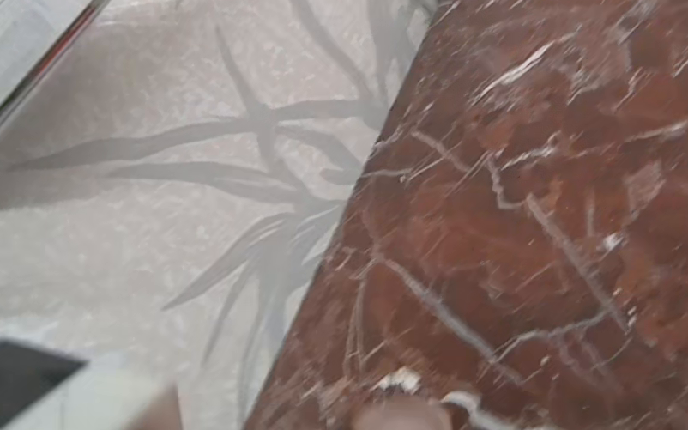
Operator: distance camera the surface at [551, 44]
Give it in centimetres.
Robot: 50 cm or so.
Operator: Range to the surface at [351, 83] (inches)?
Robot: Roughly 30 in from the viewpoint.
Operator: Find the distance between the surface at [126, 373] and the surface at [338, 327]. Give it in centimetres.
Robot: 45 cm or so.
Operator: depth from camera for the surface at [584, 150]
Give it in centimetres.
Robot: Its depth is about 41 cm.
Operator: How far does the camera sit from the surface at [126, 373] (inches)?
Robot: Roughly 5 in from the viewpoint.
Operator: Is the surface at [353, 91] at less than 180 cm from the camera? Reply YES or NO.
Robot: YES
